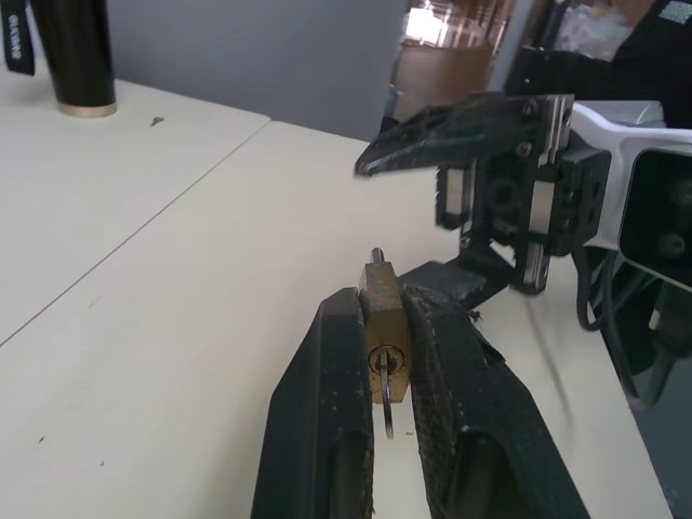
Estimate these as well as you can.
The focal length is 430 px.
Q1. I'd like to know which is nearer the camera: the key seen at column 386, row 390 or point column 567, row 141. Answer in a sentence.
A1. Of the key seen at column 386, row 390 and point column 567, row 141, the shallower in depth is the key seen at column 386, row 390.

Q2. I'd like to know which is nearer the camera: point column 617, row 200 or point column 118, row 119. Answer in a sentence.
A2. Of point column 617, row 200 and point column 118, row 119, the shallower in depth is point column 617, row 200.

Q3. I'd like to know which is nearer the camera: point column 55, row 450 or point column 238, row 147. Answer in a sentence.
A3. Of point column 55, row 450 and point column 238, row 147, the shallower in depth is point column 55, row 450.

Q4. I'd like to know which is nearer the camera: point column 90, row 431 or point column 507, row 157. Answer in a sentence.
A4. Of point column 90, row 431 and point column 507, row 157, the shallower in depth is point column 507, row 157.

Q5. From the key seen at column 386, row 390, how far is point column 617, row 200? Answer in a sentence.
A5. The straight-line distance between the key seen at column 386, row 390 and point column 617, row 200 is 11.9 centimetres.

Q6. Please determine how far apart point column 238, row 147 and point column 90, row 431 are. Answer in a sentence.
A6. The straight-line distance between point column 238, row 147 and point column 90, row 431 is 38.9 centimetres.

